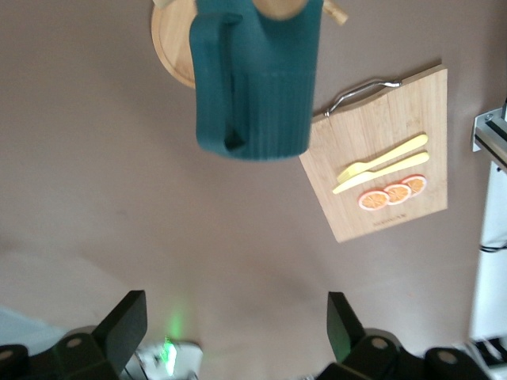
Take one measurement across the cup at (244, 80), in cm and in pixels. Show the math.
Actual size ≈ 7.3 cm
Endpoints: (195, 80), (314, 80)
Apparent size = 314 - 195 = 119 px
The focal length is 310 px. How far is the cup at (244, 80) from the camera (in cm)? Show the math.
Depth = focal length * actual size / apparent size = 310 * 7.3 / 119 = 19.0 cm
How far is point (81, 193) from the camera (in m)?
0.55
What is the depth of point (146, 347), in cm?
106.1
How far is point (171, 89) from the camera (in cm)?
43.2
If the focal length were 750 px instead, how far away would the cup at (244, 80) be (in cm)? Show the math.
Depth = focal length * actual size / apparent size = 750 * 7.3 / 119 = 46.0 cm
